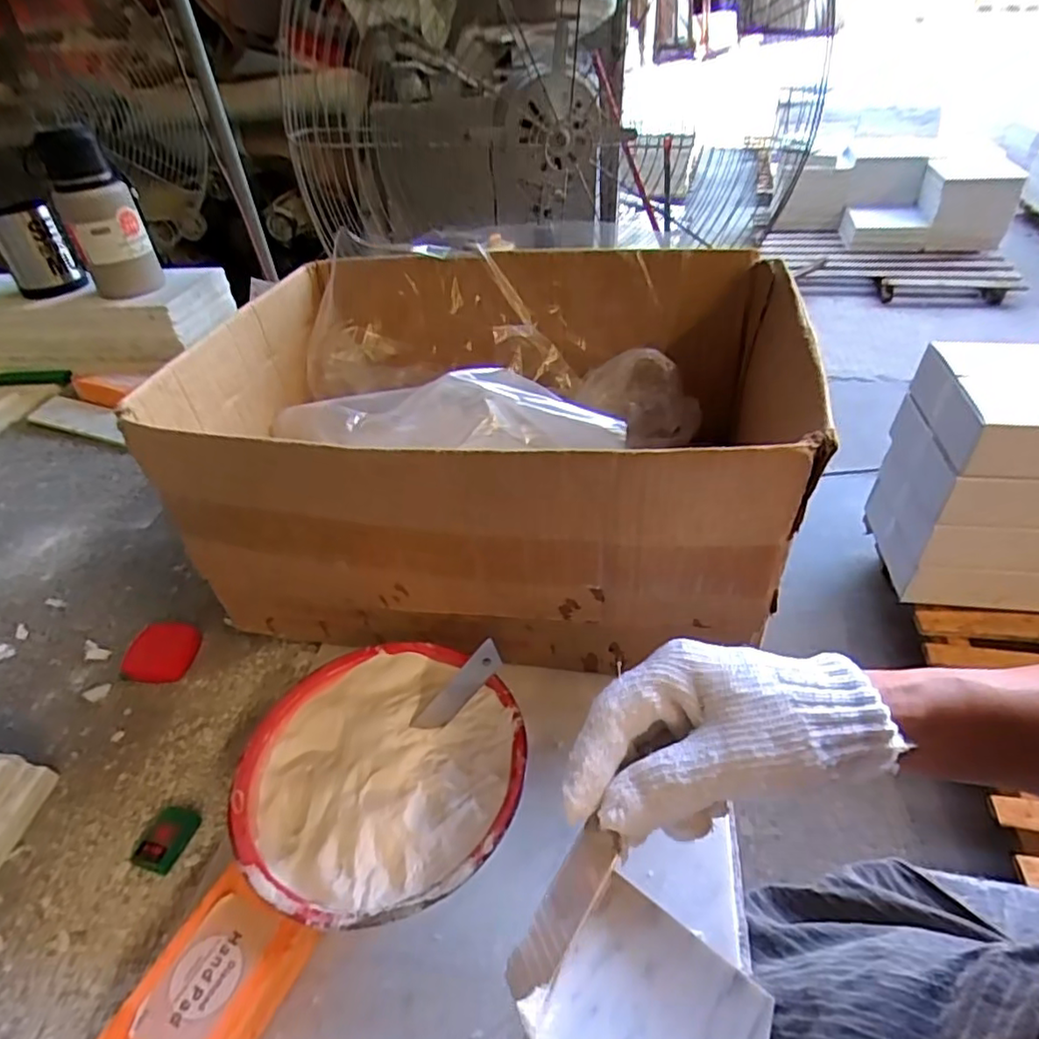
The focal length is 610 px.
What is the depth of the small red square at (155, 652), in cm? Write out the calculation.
Edges: (124, 653), (198, 653)
True size ≈ 6.0 cm
Size in the image = 198 - 124 = 74 px
Distance = focal length · true size / size in the image = 610 · 6.0 / 74 = 49.5 cm
